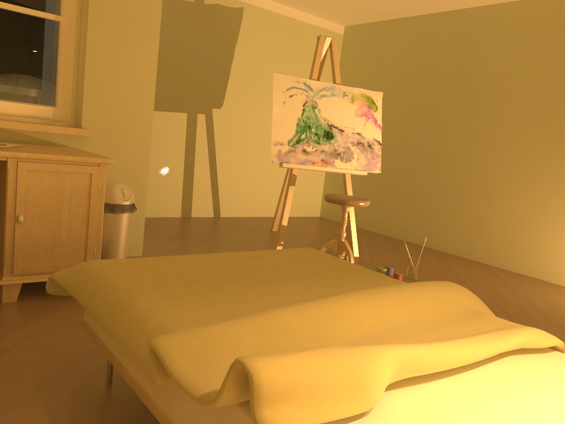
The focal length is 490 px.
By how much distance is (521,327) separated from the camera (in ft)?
4.71

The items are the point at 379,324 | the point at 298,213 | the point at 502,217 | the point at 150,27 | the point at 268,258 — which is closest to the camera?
the point at 379,324

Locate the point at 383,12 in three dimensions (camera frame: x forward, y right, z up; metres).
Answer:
(5.26, 1.09, 2.14)

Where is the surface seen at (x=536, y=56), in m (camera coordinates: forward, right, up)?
(4.27, 2.21, 1.35)

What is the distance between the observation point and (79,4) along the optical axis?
3.03m

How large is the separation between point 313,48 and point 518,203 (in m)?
2.94

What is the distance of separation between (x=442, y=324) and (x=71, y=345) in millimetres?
1433

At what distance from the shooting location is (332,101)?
4125mm

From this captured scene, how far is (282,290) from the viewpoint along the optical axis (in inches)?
63.9

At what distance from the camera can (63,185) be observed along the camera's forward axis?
238 cm

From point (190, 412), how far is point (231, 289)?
497mm

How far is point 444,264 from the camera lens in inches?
173

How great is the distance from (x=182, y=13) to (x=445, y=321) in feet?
13.8

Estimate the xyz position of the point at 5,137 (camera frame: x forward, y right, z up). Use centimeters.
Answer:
(279, -158, 42)

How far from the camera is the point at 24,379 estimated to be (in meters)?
1.68

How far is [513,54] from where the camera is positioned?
14.5ft

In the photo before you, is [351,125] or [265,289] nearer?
[265,289]

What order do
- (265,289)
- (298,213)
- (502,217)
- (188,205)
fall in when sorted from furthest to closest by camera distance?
1. (298,213)
2. (188,205)
3. (502,217)
4. (265,289)

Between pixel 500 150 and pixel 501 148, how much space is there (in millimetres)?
20

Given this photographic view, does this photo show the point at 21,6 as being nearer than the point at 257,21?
Yes

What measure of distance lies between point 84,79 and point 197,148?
2.15 meters

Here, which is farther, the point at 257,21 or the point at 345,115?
the point at 257,21

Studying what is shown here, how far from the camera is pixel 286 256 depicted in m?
2.09
